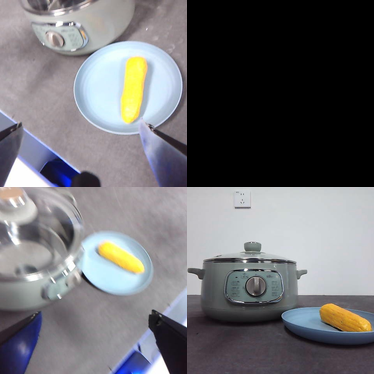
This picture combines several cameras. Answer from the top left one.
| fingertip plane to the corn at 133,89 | 17.6 cm. |
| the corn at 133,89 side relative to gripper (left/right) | Right. |
